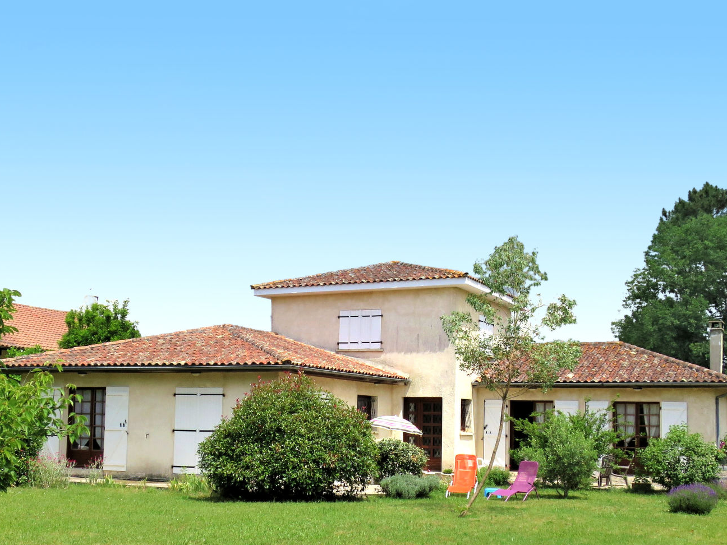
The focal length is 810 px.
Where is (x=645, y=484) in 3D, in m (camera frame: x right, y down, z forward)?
(7.46, 5.62, 21.23)

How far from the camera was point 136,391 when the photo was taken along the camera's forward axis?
21.2 m

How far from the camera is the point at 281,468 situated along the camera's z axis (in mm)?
16185

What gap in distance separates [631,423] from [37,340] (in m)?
24.0

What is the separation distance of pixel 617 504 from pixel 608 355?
10.1m

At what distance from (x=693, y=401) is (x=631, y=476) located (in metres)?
2.84

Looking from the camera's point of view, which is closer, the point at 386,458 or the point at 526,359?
the point at 526,359

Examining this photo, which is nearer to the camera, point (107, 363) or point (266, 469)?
point (266, 469)

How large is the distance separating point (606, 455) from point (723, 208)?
3528cm

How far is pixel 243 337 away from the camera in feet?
74.8

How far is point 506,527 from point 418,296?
12.5 m

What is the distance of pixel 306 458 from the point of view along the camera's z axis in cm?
1628

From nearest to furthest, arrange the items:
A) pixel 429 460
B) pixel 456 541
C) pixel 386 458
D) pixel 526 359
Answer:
pixel 456 541 < pixel 526 359 < pixel 386 458 < pixel 429 460

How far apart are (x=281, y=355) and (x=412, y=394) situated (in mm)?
6097

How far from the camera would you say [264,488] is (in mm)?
16507

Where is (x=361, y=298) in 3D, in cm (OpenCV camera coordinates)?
(-6, 83, 2563)

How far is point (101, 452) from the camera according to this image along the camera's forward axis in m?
21.5

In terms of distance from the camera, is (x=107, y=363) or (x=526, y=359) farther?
(x=107, y=363)

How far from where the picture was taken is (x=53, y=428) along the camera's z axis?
7.67 m

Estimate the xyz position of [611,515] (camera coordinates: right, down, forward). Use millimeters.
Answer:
(4649, 4560, 15046)

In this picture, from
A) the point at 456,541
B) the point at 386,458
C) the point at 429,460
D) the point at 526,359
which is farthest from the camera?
the point at 429,460

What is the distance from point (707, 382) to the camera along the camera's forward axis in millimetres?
23027

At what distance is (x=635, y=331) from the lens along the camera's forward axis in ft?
149
